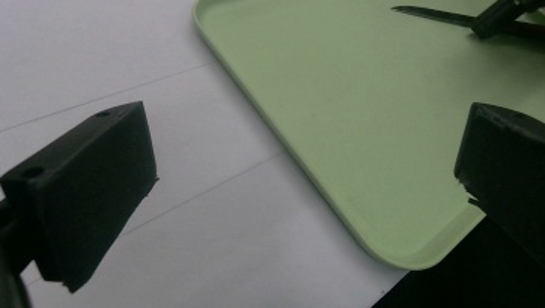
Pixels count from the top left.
Need depth of the spot at pixel (413,262) from the camera.
[1] 28.6 cm
[2] 8.5 cm
[3] 12.7 cm
[4] 19.1 cm
=> 4
Check whether the tray seen at (339,116) lies at a greater depth than the spot at pixel (511,8).
[1] No
[2] Yes
=> 1
Range to the spot at pixel (103,275)?
[1] 28.7 cm
[2] 16.4 cm
=> 2
What's the depth of the spot at pixel (65,152) in this frame?
[1] 13.8 cm
[2] 6.7 cm
[3] 3.2 cm
[4] 28.7 cm
=> 2
what is distance of the spot at pixel (365,259) to the camera
[1] 6.8 cm
[2] 32.7 cm
[3] 19.3 cm
[4] 11.4 cm
=> 3
Along the viewing direction, how far away is the spot at pixel (322,208)?
[1] 35.6 cm
[2] 61.8 cm
[3] 107.3 cm
[4] 20.5 cm
=> 4
